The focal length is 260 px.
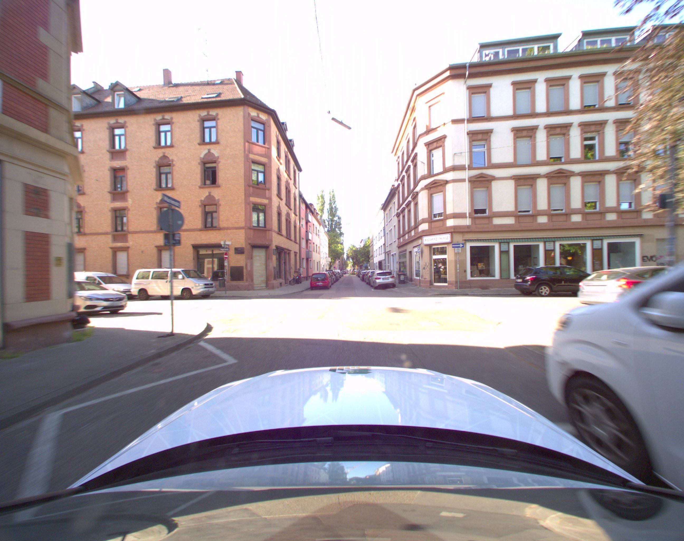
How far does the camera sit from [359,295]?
15.8 m

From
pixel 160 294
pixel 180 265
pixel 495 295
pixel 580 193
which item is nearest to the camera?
pixel 495 295

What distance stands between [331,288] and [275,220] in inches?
297

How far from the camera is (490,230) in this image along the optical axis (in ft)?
57.1

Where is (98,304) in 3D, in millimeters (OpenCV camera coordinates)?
(-9485, 1358, 9793)

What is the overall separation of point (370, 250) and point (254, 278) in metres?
52.1

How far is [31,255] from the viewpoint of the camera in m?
5.01

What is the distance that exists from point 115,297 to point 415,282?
1932 centimetres

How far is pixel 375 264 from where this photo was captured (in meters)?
59.1

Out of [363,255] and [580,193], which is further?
[363,255]

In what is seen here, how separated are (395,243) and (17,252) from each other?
2971cm

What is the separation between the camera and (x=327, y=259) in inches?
2663

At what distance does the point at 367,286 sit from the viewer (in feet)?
82.2

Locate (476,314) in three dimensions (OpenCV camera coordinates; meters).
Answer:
(4.24, 1.47, 8.39)

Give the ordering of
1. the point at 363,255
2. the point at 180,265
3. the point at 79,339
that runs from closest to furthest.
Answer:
the point at 79,339 < the point at 180,265 < the point at 363,255

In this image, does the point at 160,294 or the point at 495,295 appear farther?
the point at 160,294

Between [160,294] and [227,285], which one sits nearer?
[160,294]

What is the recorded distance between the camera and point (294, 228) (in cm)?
3064

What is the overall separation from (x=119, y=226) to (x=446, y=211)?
85.6ft

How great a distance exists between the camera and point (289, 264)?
2735 cm

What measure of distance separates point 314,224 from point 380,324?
41491 millimetres

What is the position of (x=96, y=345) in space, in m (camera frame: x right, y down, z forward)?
(-5.33, 1.60, 5.45)

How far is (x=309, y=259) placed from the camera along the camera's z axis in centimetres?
3976
